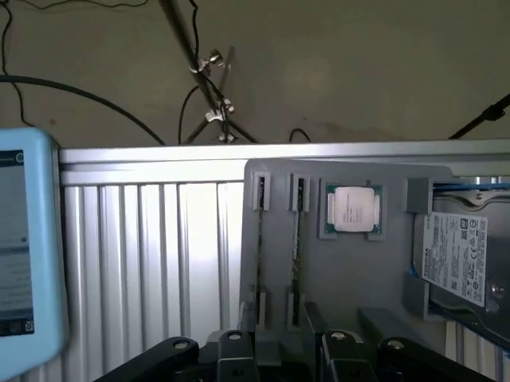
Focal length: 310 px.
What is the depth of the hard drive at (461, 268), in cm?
24.0
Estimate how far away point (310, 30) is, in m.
1.176
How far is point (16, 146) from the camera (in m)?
0.277
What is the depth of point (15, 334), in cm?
27.4
